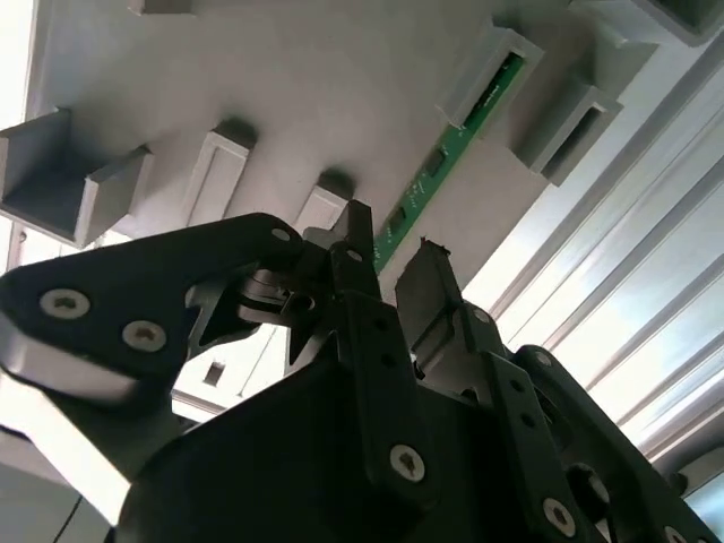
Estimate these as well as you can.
**What distance is there between the spot at (656, 88) and the spot at (414, 149) (meters)? No need to be exact.**
about 0.10 m

**Depth of the spot at (414, 149) from the viewer (meters)? No need to be exact.**
about 0.19 m

**please estimate depth for the spot at (46, 406)
Report lengths in meters. No need to be exact.**
about 0.06 m

